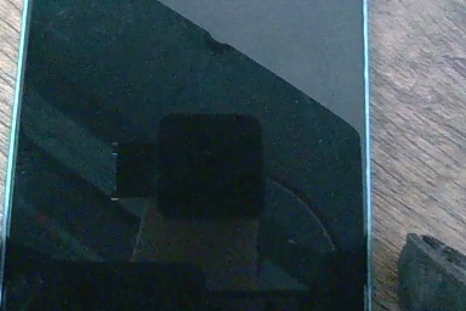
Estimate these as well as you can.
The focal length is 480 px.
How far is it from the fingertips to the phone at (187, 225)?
1.0 centimetres
